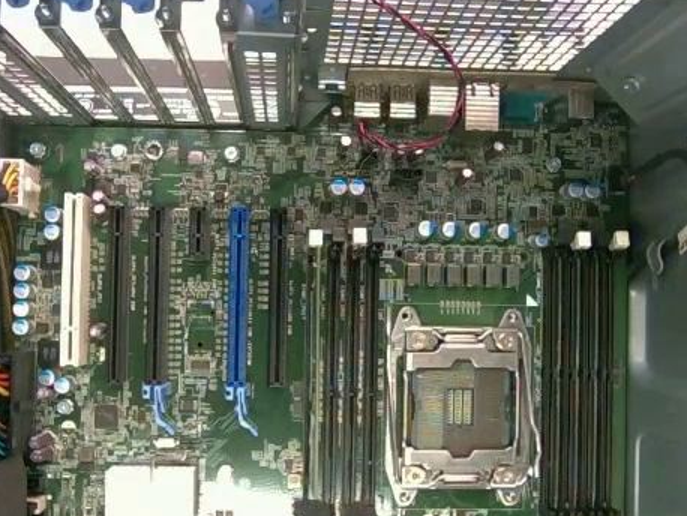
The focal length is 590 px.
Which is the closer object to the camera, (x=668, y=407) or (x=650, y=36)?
(x=650, y=36)

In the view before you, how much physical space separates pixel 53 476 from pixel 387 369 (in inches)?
7.16

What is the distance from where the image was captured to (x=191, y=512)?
0.935ft

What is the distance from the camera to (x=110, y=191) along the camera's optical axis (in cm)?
30.4

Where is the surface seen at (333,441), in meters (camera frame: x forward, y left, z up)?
(0.301, 0.005, -0.095)

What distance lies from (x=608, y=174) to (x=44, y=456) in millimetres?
332

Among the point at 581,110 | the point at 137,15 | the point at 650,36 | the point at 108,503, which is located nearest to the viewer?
the point at 137,15

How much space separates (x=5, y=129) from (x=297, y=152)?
152 millimetres

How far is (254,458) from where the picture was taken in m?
0.30

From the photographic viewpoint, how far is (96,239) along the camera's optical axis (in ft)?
0.99

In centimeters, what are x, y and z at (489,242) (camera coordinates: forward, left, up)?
(32.1, -7.7, 0.8)

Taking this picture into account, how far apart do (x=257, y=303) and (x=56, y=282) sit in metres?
0.10

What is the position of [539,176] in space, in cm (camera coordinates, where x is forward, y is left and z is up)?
(32.8, -10.5, 4.3)

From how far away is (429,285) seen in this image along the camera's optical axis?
1.036ft

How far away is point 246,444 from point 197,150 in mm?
156

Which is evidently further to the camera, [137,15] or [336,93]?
[336,93]

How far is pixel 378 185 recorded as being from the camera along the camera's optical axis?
1.044 feet

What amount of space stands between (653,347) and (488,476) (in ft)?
0.35

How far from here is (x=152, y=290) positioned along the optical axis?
298 mm

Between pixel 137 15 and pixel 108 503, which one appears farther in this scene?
pixel 108 503

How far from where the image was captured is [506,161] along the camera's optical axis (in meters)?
0.33

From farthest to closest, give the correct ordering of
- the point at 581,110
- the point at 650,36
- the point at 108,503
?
the point at 581,110
the point at 108,503
the point at 650,36

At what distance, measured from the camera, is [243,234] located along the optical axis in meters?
0.30
